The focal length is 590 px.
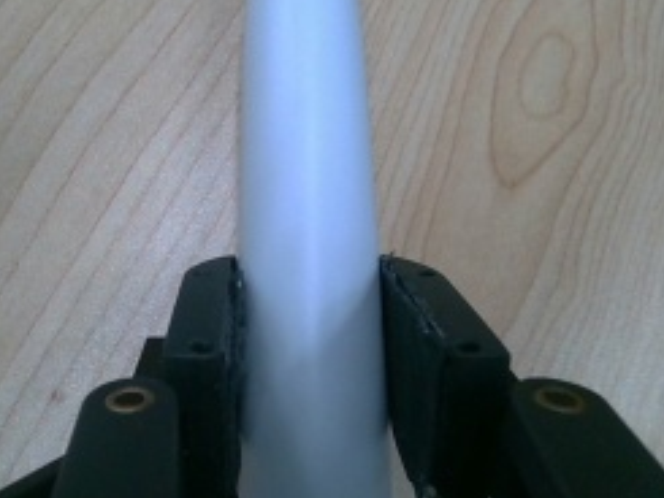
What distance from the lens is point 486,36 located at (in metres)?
0.146

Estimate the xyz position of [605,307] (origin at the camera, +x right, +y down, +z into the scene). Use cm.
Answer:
(5.5, 1.2, 12.8)

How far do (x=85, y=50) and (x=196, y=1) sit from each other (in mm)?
28

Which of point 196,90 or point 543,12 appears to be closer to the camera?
point 196,90

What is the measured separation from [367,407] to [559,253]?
66 mm

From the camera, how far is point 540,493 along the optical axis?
62 mm

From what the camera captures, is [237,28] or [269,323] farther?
[237,28]

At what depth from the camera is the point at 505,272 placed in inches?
4.98

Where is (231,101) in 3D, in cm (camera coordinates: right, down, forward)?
(-2.2, -3.2, 12.7)

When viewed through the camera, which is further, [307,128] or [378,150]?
[378,150]

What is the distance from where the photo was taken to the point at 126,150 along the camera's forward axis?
11.9cm

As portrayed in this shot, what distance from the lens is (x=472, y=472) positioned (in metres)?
0.077

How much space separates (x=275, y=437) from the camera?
3.18 inches

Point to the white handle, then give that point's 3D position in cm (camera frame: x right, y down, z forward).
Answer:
(310, 355), at (-0.3, 1.5, 8.3)

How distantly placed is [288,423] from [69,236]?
0.061m

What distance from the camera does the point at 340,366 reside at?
0.275 feet

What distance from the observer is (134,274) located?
0.364 feet

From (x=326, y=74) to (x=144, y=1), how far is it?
2.37 inches
